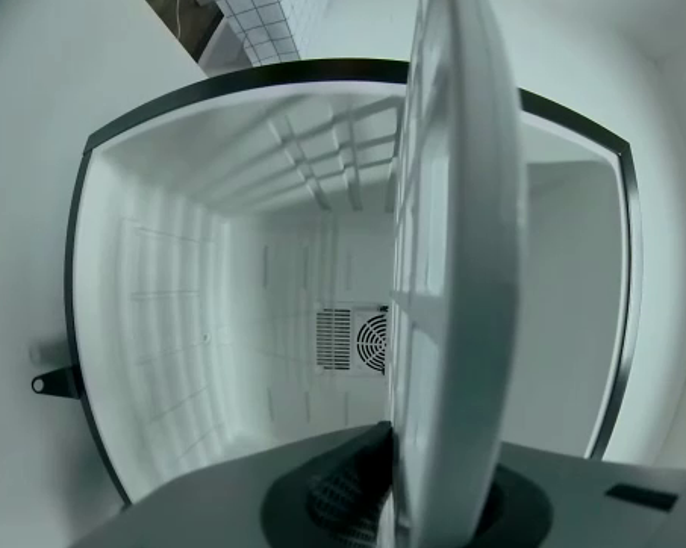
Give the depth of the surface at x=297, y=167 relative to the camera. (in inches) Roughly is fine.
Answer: 8
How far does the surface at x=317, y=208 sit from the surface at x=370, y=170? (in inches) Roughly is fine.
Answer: 5
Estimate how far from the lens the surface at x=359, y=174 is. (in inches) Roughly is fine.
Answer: 8
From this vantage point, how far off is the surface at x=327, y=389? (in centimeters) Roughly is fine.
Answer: 31
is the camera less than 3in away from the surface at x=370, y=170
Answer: No.
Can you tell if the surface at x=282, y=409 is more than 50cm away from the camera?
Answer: No.
